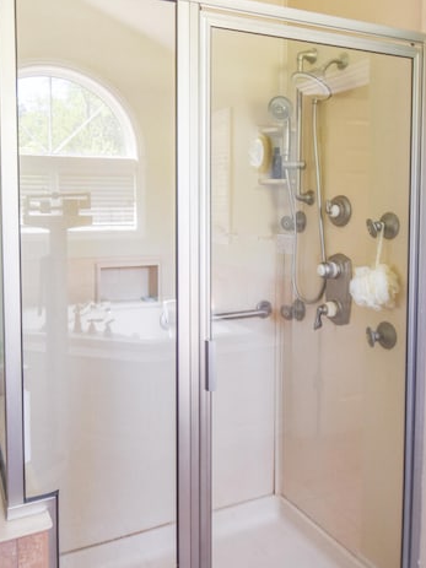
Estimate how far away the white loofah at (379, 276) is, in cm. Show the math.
Edge pixels: (381, 230), (381, 311)
Physical size ≈ 27.2 cm
Size in pixels = 311 − 230 = 81 px
Focal length ≈ 540 px
Depth = focal length × physical size / size in pixels = 540 × 27.2 / 81 = 181.3 cm
